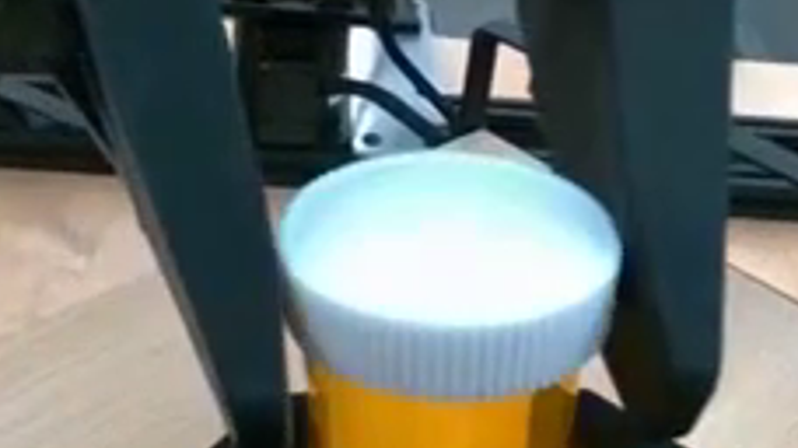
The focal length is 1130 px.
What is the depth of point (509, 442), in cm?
8.4
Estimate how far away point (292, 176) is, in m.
0.555
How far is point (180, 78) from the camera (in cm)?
9.0
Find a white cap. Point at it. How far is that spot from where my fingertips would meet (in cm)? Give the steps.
Where the fingertips would meet: at (421, 433), depth ~ 10.9 cm
White cap: at (442, 246), depth ~ 8.6 cm
Ahead = object depth - fingertip depth = 8.6 - 10.9 = -2.3 cm
Right of the fingertips ~ -0.1 cm
Down from the fingertips ~ -1.8 cm
Straight-line distance = sqrt(ahead**2 + right**2 + down**2) = sqrt((-2.3)**2 + (-0.1)**2 + (-1.8)**2) = 2.9 cm
